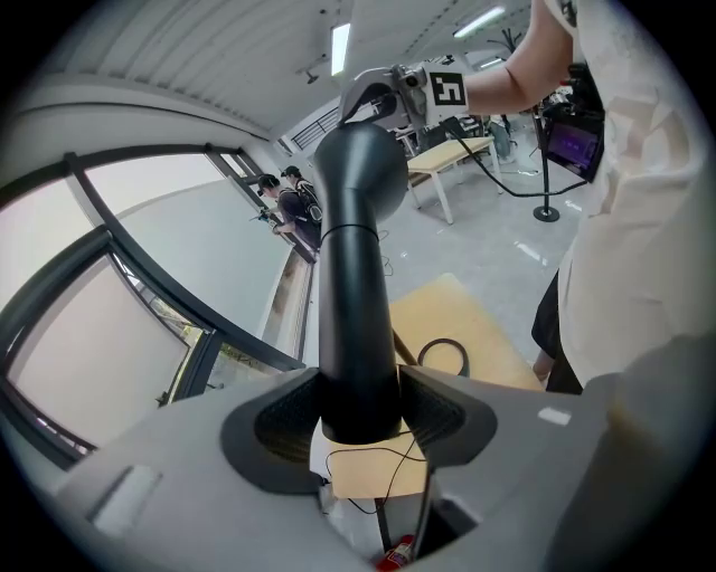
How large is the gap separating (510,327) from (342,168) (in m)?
1.438

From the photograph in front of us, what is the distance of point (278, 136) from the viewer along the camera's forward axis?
8.982ft

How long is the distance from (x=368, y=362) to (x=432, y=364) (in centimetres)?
44.6

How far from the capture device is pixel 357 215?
11.4cm

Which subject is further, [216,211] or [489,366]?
[216,211]

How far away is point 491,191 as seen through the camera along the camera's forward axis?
189.7 cm

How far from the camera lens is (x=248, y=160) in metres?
2.220

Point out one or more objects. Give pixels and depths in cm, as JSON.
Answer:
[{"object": "tube", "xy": [355, 313], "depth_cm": 9.9}]

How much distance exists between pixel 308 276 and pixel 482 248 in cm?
209.0

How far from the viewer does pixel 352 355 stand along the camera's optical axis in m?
0.093

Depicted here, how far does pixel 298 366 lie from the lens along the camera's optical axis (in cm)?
112.8

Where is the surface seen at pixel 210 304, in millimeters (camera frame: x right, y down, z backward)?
(-944, 128, -881)

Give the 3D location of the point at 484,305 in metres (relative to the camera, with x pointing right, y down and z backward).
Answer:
(1.019, 0.168, -1.154)

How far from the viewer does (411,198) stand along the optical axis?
3136mm

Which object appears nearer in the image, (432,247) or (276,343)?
(276,343)

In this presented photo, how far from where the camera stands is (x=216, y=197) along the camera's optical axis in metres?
1.305

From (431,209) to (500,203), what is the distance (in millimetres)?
1053

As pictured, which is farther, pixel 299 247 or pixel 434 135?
pixel 434 135
